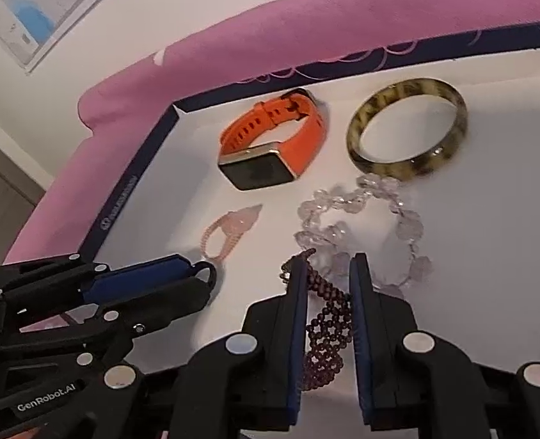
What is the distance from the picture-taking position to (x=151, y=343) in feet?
0.667

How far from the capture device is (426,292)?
13.3 cm

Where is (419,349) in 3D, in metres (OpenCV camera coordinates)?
(0.031, 0.028, 0.076)

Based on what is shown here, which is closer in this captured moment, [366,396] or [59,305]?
[366,396]

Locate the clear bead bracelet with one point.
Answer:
(361,228)

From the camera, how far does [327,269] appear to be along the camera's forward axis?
155mm

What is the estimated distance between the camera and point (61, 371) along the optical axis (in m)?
0.127

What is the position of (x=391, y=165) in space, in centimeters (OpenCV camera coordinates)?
(5.2, -2.3, 16.2)

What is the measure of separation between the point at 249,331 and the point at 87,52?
543 millimetres

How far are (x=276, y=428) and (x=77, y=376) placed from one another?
0.092 metres

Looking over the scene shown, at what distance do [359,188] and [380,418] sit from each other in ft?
0.399

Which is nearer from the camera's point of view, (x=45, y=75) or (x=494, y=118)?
(x=494, y=118)

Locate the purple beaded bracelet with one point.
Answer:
(323,331)

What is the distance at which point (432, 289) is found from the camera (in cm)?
13.2

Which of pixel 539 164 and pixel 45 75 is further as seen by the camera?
pixel 45 75

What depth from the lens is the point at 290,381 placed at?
7.6cm

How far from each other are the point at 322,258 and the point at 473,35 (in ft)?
0.404

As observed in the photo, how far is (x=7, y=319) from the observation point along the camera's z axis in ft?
0.534

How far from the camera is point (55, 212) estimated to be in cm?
43.7
